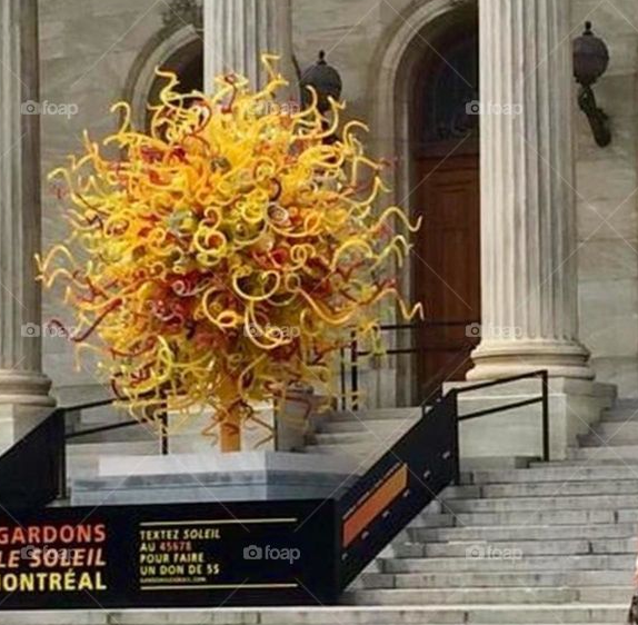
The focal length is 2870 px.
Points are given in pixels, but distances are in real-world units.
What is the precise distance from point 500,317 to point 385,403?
18.8 ft

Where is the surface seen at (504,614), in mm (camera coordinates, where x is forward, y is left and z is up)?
(23414, -1508, -2460)

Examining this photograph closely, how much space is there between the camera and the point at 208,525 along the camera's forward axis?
82.3ft

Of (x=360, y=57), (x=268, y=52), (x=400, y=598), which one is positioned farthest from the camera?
(x=360, y=57)

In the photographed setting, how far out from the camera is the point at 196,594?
2504cm

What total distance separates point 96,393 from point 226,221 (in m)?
9.93

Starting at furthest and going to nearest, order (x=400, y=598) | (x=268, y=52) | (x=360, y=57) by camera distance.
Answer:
(x=360, y=57), (x=268, y=52), (x=400, y=598)

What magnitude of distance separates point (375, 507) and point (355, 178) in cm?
351

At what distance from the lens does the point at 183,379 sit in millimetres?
27293

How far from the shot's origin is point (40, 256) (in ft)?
112

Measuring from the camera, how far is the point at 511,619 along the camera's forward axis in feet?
76.6

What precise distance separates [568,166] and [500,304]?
1.57m

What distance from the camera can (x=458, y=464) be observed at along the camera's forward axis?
27.8 meters

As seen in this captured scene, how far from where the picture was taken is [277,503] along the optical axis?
2485cm

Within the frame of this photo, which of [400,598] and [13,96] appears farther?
[13,96]

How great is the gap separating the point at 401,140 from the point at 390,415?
556cm

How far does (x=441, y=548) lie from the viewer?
25.8 meters

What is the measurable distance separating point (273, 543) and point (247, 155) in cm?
398

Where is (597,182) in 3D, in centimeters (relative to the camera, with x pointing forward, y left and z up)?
(3408, -330, 154)

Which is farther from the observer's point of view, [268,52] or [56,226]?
[56,226]

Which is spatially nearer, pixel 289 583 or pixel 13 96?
pixel 289 583

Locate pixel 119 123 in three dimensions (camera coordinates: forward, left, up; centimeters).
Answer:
(3731, 260, 246)

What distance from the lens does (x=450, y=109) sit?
3563 centimetres
